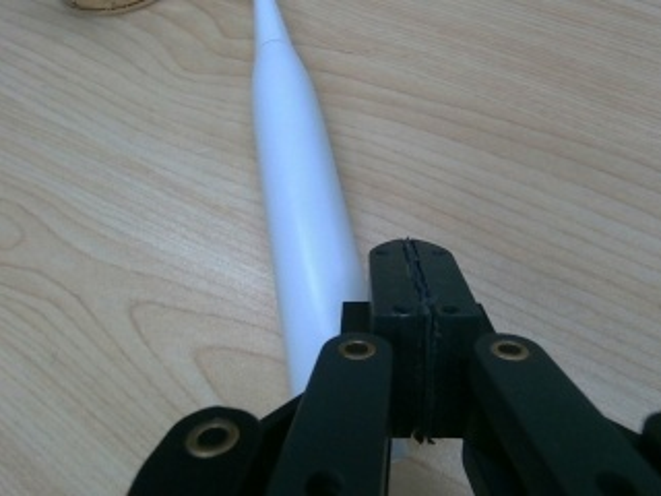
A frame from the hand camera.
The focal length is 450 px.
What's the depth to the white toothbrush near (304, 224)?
5 in
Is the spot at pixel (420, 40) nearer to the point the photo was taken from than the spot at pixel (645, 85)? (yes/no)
No
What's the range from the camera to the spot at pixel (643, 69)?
6 in
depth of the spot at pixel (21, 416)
5 in
